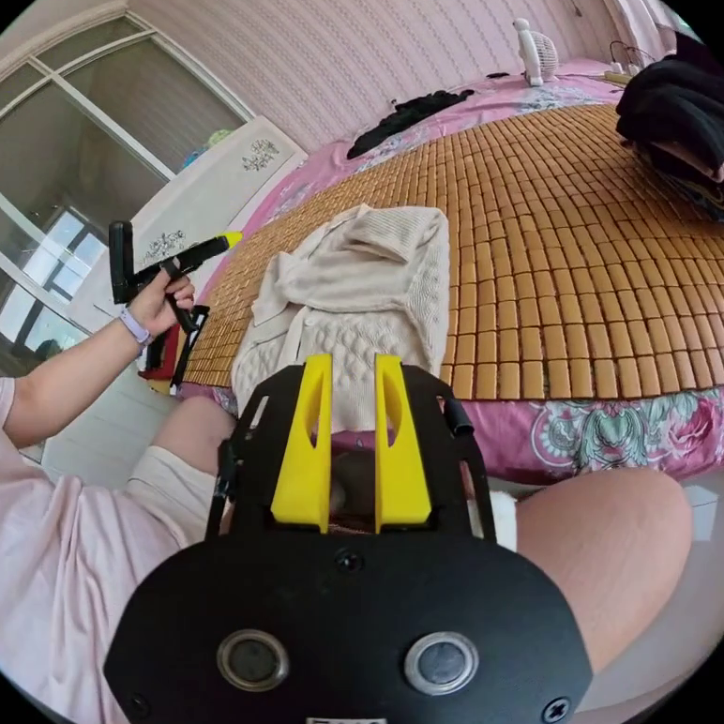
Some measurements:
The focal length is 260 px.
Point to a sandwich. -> Can't see any sandwich.
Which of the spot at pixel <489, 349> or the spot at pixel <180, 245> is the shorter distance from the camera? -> The spot at pixel <489, 349>.
